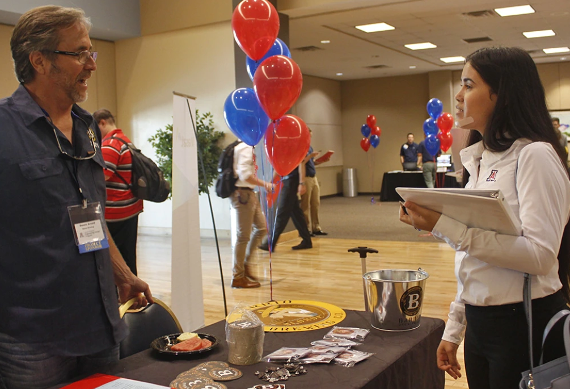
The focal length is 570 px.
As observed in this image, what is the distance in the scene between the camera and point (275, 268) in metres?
6.34

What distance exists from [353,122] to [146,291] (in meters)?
15.2

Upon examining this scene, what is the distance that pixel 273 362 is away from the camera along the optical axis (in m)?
1.55

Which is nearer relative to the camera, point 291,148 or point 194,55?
point 291,148

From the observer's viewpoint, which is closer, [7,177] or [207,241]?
[7,177]

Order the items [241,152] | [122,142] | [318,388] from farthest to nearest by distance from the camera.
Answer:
[241,152], [122,142], [318,388]

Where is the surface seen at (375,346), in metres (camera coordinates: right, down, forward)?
(0.26, 0.45, 1.68)

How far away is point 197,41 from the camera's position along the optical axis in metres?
8.63

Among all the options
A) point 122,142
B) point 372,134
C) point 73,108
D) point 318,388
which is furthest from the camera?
point 372,134

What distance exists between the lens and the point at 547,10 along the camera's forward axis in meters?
8.64

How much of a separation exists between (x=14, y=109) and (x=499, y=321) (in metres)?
1.37

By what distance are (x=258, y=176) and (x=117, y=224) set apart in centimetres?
339

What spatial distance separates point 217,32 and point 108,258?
23.9 feet

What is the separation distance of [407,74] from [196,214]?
13.3m

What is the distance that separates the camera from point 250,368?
59.4 inches

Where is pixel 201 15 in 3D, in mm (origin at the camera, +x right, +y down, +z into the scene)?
(-1257, -2701, 8488)

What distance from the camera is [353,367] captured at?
1.52m

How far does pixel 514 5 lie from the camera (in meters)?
8.22

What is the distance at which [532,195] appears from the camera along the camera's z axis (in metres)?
1.37

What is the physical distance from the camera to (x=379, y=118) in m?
16.3

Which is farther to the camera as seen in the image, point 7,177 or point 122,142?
point 122,142

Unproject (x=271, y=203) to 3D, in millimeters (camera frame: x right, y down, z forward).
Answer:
(-122, 76, 5050)

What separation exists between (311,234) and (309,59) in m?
5.15
